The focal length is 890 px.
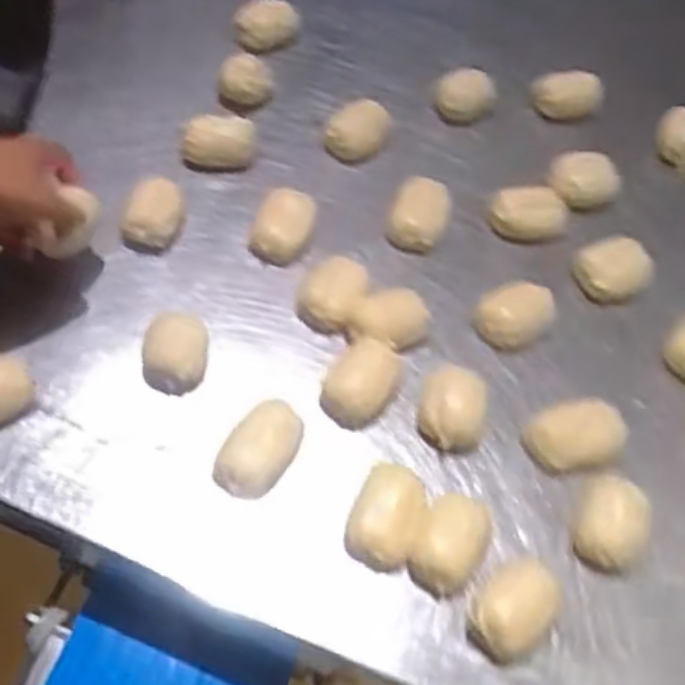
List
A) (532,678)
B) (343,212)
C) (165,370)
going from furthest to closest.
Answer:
(343,212) > (165,370) > (532,678)

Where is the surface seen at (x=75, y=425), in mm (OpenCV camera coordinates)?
(-180, 56, 592)

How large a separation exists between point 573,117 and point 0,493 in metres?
0.573

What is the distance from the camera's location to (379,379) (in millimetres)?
626

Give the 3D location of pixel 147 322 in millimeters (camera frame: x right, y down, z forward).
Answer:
(-141, -15, 638)

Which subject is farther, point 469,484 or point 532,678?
point 469,484

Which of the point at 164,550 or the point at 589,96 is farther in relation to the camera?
the point at 589,96

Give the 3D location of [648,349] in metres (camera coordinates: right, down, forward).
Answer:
(0.229, 0.005, 0.694)

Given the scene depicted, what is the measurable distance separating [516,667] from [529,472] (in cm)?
12.7

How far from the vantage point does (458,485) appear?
62.0 cm

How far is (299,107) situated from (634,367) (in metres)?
0.359

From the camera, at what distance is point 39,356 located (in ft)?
2.003

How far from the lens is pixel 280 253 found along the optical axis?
68.1cm

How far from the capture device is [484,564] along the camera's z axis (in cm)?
55.7

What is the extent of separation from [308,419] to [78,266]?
8.22 inches

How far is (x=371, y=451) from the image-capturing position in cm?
61.7

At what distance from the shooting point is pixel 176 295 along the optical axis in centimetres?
65.9

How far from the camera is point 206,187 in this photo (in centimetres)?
72.0

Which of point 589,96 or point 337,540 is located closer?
point 337,540

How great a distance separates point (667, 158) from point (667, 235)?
0.066 m

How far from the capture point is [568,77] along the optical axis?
0.787 metres

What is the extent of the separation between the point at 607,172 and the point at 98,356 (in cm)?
43.5

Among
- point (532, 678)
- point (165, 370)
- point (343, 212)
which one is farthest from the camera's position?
point (343, 212)
